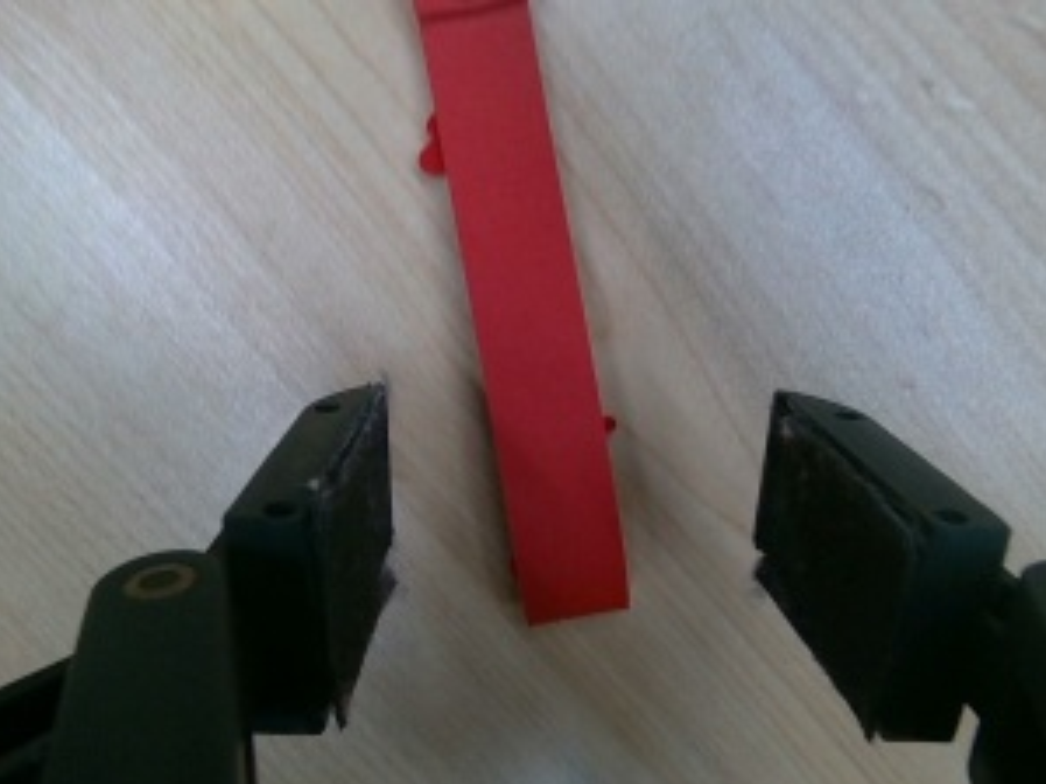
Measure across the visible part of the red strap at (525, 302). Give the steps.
Physical size ≈ 1.7 cm
Edges: (472, 314), (578, 292)
Size in the image = √((578 - 472)² + (314 - 292)²) = 108 px
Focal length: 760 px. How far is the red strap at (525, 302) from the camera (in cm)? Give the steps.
Distance = focal length · physical size / size in the image = 760 · 1.7 / 108 = 12.0 cm
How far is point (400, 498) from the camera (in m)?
0.129
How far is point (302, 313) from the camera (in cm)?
12.4
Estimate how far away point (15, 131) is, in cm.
12.0
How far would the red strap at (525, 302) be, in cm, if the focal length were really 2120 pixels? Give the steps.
Distance = focal length · physical size / size in the image = 2120 · 1.7 / 108 = 33.4 cm
